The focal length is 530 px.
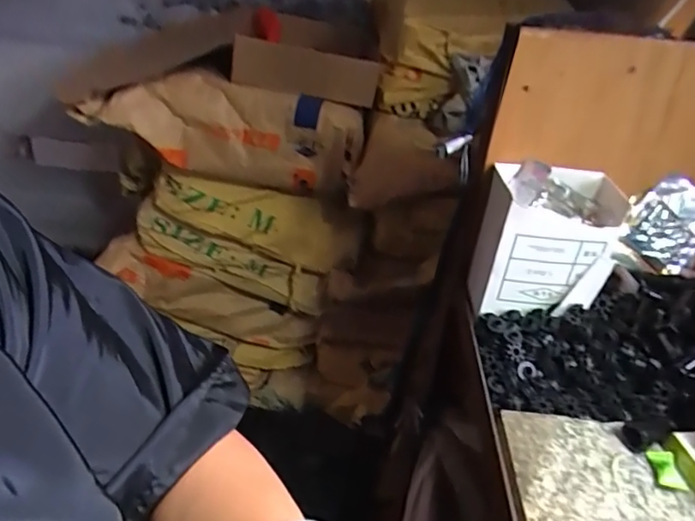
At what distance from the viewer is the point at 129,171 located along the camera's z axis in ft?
4.341

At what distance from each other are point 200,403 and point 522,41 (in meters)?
0.444

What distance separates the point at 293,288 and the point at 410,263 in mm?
276

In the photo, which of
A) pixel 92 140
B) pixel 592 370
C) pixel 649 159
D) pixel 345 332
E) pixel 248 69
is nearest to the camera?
pixel 592 370

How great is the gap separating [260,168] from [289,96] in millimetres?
161

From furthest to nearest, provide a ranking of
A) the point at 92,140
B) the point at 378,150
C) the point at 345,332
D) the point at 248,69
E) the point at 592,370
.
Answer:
1. the point at 92,140
2. the point at 345,332
3. the point at 378,150
4. the point at 248,69
5. the point at 592,370

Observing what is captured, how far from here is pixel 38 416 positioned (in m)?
0.211

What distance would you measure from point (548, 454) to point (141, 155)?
1157 millimetres

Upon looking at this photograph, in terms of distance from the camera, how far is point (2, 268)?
21.3 cm

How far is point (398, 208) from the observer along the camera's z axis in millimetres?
1061

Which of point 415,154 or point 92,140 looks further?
point 92,140

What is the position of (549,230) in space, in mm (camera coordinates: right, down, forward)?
(201, -29, 526)

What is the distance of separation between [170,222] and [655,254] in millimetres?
962

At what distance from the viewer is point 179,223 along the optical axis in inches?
46.69

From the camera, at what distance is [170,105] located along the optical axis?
1.010 metres

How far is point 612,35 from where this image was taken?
1.638 ft

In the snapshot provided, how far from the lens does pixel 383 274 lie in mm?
1157

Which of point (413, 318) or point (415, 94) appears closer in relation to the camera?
point (415, 94)

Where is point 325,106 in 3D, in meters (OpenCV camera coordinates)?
(-0.043, -0.298, 1.027)

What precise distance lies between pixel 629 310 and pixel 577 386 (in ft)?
0.389

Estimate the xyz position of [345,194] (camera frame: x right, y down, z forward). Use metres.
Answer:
(-0.003, -0.128, 1.034)

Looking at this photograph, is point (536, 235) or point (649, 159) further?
point (649, 159)

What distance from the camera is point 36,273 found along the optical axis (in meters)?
0.229
